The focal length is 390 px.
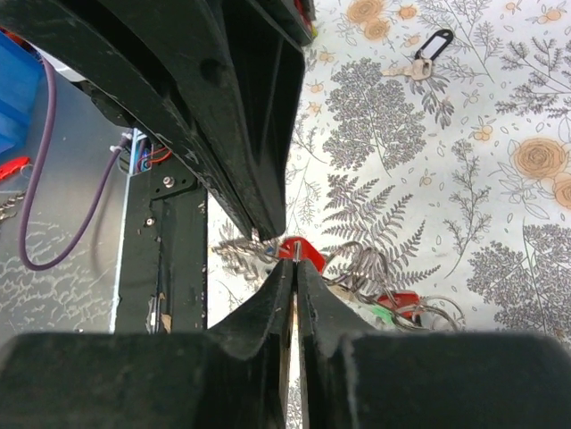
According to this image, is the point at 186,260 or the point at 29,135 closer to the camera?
the point at 186,260

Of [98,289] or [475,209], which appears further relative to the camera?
[98,289]

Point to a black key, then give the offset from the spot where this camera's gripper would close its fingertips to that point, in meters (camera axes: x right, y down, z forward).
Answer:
[431,46], offset (0.153, -0.200, 0.260)

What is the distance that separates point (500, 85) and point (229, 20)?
1.080 feet

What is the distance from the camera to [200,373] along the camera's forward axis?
32 millimetres

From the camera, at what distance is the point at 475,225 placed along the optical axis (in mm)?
323

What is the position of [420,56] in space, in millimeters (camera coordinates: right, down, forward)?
(145, -169, 410)

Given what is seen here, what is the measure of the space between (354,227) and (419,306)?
0.094 m

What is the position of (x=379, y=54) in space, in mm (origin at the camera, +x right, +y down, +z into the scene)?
(107, -182, 436)

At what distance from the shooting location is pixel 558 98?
334 millimetres

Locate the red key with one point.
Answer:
(306, 251)

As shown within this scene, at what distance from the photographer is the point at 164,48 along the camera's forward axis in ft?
0.347

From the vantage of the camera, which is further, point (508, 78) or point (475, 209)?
point (508, 78)

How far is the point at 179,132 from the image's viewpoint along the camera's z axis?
5.23 inches

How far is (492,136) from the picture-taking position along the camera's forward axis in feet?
1.133

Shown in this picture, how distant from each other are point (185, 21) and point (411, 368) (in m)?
0.098

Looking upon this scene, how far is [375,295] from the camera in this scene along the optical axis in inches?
13.17

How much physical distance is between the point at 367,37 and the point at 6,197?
0.613 metres

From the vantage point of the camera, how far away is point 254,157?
0.482ft
